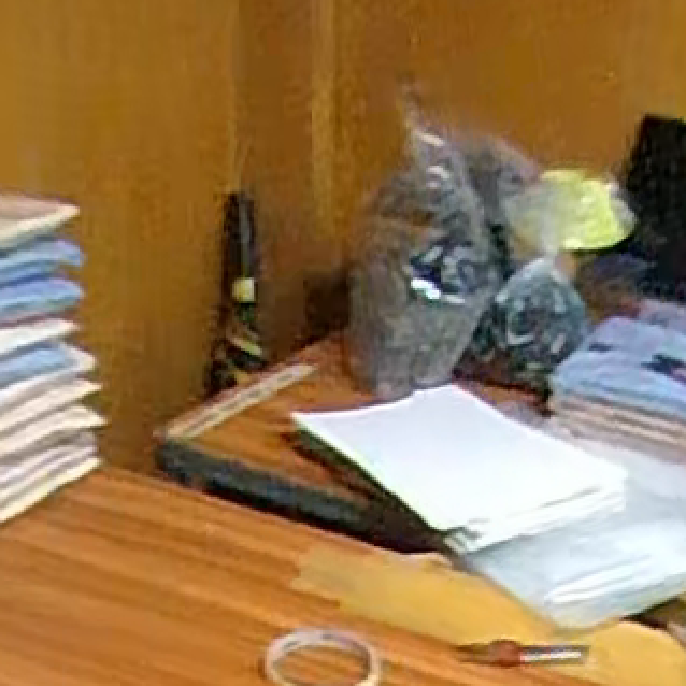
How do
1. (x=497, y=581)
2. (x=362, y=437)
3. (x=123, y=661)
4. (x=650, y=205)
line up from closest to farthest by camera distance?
(x=123, y=661) < (x=497, y=581) < (x=362, y=437) < (x=650, y=205)

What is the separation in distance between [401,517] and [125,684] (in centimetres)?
31.3

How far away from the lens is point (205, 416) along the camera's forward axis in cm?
137.6

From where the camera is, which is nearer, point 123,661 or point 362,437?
point 123,661

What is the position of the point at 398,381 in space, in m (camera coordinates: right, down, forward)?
(0.061, 0.042, 1.419)

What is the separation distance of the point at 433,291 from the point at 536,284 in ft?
0.399

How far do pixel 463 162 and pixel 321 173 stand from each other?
247 millimetres

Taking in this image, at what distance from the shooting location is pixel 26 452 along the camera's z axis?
3.754 feet

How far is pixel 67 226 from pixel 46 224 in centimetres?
4.4

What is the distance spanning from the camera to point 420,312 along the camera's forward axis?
1.430m

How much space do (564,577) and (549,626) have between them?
53 millimetres

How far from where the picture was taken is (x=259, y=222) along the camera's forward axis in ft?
5.532

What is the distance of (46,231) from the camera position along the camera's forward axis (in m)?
1.148

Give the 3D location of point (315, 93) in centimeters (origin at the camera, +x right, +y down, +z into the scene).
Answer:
(-2.6, -25.9, 141.8)

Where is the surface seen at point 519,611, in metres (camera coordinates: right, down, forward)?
(0.143, 0.219, 1.038)

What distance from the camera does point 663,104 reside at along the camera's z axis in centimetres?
148.3

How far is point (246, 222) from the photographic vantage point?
5.526ft

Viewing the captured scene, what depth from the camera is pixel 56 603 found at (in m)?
1.020

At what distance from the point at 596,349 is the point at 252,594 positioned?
54.7 cm

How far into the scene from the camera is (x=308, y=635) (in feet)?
3.250

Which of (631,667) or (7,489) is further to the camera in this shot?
(7,489)

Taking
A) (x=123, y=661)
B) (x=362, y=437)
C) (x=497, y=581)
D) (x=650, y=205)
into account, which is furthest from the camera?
(x=650, y=205)

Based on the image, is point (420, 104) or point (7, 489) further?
point (420, 104)
